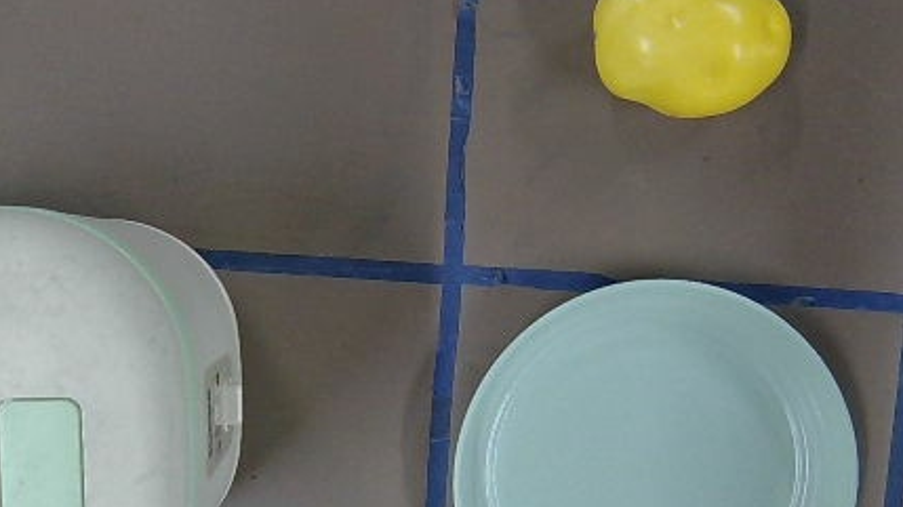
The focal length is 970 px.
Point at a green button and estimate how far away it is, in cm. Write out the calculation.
Location: (38, 428)
Endpoints: (0, 470), (80, 467)
Span in pixels = √((80 − 0)² + (470 − 467)²) = 80 px
Physical span ≈ 2.5 cm
Depth = focal length × physical span ÷ span in pixels = 970 × 2.5 ÷ 80 = 30.3 cm
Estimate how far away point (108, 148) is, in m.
0.485
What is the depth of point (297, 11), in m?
0.482
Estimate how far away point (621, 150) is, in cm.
49.2
